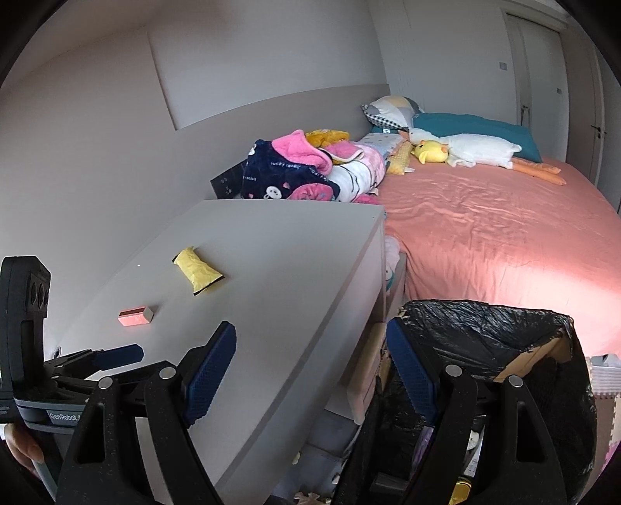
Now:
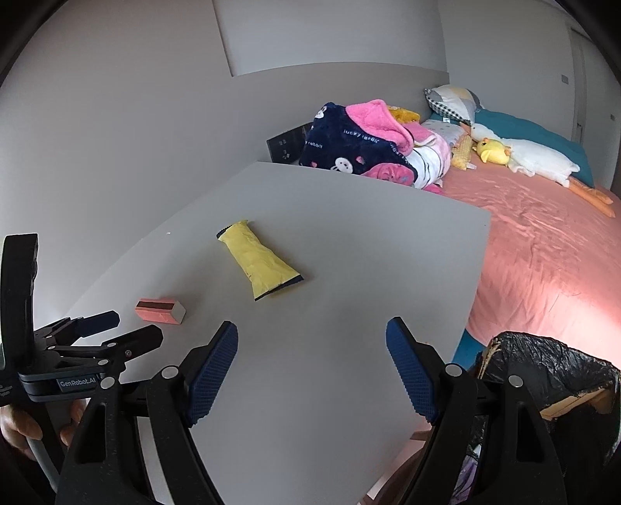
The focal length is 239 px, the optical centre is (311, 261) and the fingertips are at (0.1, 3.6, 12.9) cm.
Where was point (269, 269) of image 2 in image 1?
[203, 275]
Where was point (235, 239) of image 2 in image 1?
[183, 259]
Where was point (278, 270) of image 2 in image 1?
[208, 274]
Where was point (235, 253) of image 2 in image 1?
[184, 269]
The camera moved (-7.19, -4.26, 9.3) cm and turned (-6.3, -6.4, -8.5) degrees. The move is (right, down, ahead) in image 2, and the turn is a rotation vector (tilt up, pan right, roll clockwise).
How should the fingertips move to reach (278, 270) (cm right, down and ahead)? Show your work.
In image 1: (208, 274)
Lens distortion: too large to triangulate
Estimated depth ≈ 22.0 cm
Right of the camera = (x - centre x) * depth / focal length = (278 - 311) * 22.0 / 239 = -3.0 cm
Down from the camera = (y - centre y) * depth / focal length = (270 - 261) * 22.0 / 239 = 0.8 cm
Offset = (right, down, depth) - fingertips = (-3.0, 0.8, 22.0) - (0.1, 3.6, 12.9) = (-3.1, -2.8, 9.1) cm
Would closing now pinch that exact spot? no
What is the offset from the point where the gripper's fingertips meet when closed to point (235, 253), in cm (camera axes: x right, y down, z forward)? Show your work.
In image 1: (184, 269)
Lens distortion: too large to triangulate
Estimated depth ≈ 25.0 cm
Right of the camera ≈ -8.2 cm
Down from the camera ≈ -0.9 cm
Offset = (right, down, depth) - fingertips = (-8.2, -0.9, 25.0) - (0.1, 3.6, 12.9) = (-8.3, -4.5, 12.1) cm
Would closing now pinch that exact spot? no
